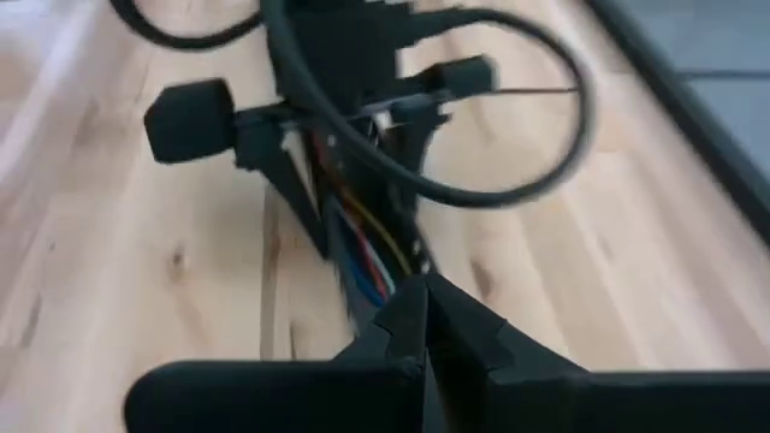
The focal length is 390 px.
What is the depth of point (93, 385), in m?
0.20
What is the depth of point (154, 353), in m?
0.21
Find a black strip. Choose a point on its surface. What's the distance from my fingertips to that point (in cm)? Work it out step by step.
Where the fingertips would meet: at (426, 283), depth ≈ 10.9 cm
Black strip: at (736, 172), depth ≈ 30.8 cm
Ahead = object depth - fingertip depth = 30.8 - 10.9 = 19.9 cm
Right of the fingertips ≈ 27.0 cm
Down from the fingertips ≈ -5.5 cm
Distance = sqrt(ahead^2 + right^2 + down^2) = sqrt(19.9^2 + 27.0^2 + (-5.5)^2) = 34.0 cm
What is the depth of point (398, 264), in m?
0.23
